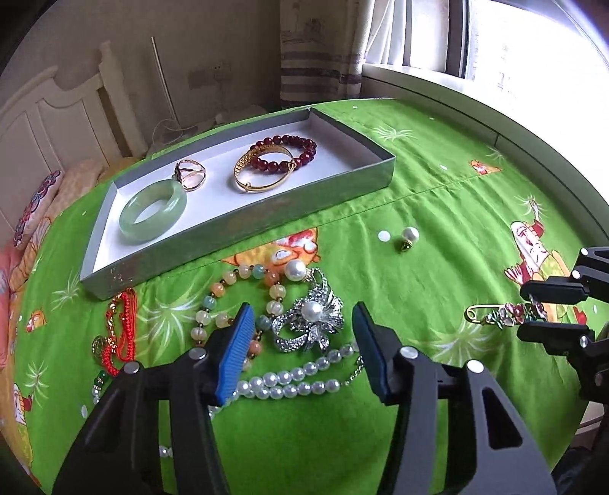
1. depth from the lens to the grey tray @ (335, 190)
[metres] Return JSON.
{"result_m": 0.18}
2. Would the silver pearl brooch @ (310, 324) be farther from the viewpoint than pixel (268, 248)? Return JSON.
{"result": false}
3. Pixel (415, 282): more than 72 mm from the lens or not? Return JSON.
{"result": true}
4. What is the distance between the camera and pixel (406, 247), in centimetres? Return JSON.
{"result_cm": 16}
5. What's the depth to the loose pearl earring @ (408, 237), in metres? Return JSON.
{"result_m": 0.16}
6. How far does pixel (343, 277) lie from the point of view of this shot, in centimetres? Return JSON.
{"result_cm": 15}
